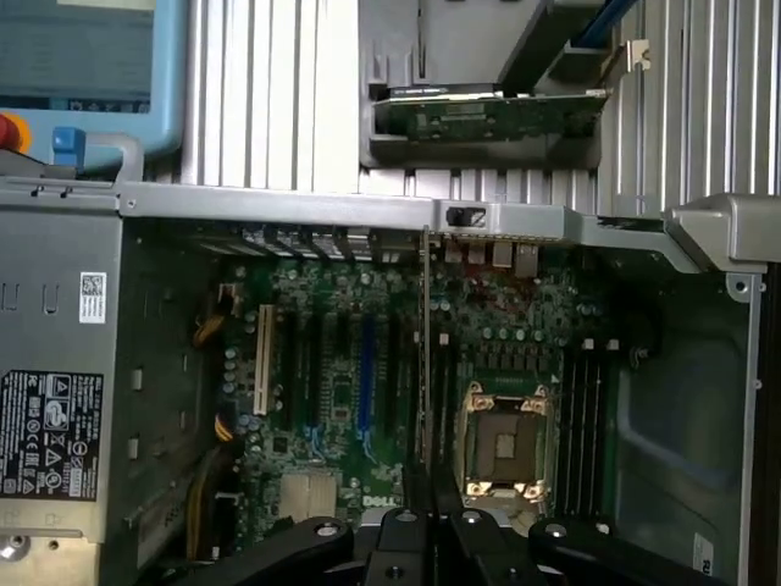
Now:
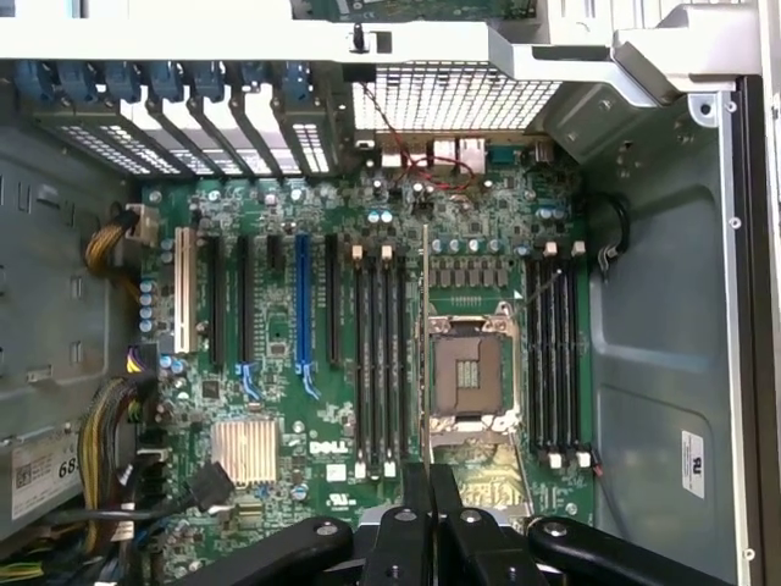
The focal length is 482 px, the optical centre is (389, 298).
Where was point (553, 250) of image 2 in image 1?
[590, 347]
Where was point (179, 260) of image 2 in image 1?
[262, 333]
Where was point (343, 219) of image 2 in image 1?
[405, 302]
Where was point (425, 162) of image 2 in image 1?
[483, 261]
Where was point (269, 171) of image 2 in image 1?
[342, 257]
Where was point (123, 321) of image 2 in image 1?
[208, 381]
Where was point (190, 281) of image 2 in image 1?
[270, 351]
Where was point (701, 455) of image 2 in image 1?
[710, 560]
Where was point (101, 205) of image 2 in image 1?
[200, 286]
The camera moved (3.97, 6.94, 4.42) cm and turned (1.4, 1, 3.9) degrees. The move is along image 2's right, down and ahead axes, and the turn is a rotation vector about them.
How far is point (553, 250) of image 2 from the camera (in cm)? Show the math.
Match in image 1: (590, 347)
Lens distortion: small
Corrected for the turn = (590, 347) rotated by (-1.4, -1, -3.9) degrees = (584, 345)
Parallax in y = 345 − 250 = 95 px
Pixels from centre = 345 − 298 = 47 px
Depth = (focal length × move down − pixels from centre × move ahead) ÷ parallax = (482 × 6.94 − 47 × 4.42) ÷ 95 = (3345.08 − 207.74) ÷ 95 = 3137.34 ÷ 95 = 33.0 cm
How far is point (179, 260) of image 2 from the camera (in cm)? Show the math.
Match in image 1: (262, 333)
Lens distortion: small
Corrected for the turn = (262, 333) rotated by (-1.4, -1, -3.9) degrees = (256, 354)
Parallax in y = 354 − 260 = 94 px
Pixels from centre = 354 − 298 = 56 px
Depth = (focal length × move down − pixels from centre × move ahead) ÷ parallax = (482 × 6.94 − 56 × 4.42) ÷ 94 = (3345.08 − 247.52) ÷ 94 = 3097.56 ÷ 94 = 33.0 cm
